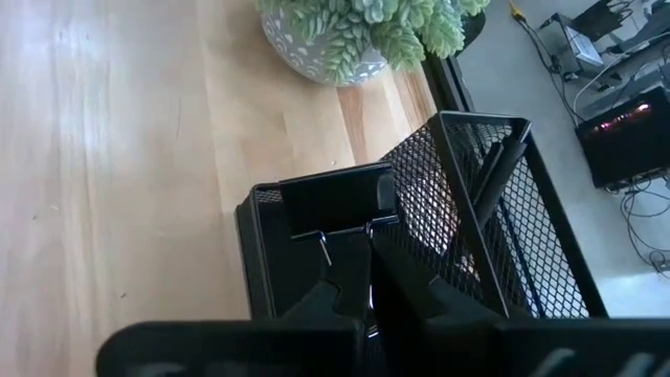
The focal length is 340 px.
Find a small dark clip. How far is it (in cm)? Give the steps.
Location: (335, 204)
Opposite edges: (290, 226), (396, 205)
Apparent size = √((396 - 290)² + (226 - 205)²) = 108 px
Physical size ≈ 3.5 cm
Distance from the camera = focal length × physical size / apparent size = 340 × 3.5 / 108 = 11.0 cm
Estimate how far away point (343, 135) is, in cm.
22.3
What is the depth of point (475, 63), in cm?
199.3
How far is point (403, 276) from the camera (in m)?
0.075
